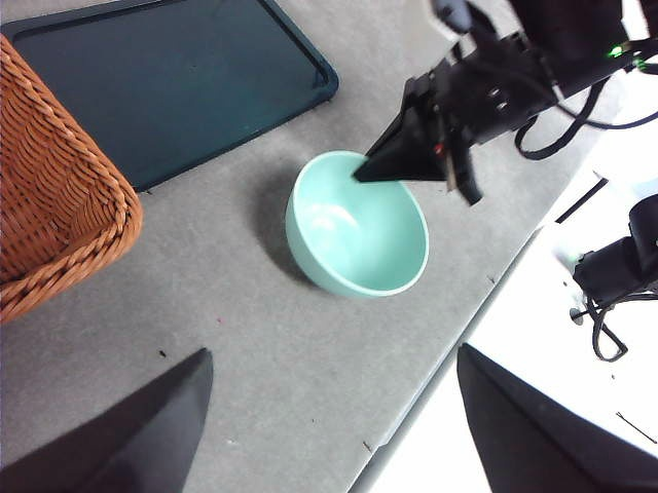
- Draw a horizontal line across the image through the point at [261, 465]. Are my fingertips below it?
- No
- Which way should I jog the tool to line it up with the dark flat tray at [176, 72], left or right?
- Left
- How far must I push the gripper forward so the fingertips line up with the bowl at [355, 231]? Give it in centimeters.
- 28.9 cm
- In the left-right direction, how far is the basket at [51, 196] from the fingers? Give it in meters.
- 0.181 m left
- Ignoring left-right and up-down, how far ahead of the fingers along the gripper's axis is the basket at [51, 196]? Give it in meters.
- 0.184 m
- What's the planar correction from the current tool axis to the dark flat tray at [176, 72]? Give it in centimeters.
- 13.9 cm left / 7.1 cm up
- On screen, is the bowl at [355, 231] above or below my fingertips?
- Above
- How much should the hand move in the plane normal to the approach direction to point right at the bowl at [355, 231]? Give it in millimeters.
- 15 mm right / 61 mm down
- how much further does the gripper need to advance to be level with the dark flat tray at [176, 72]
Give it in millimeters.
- 327 mm
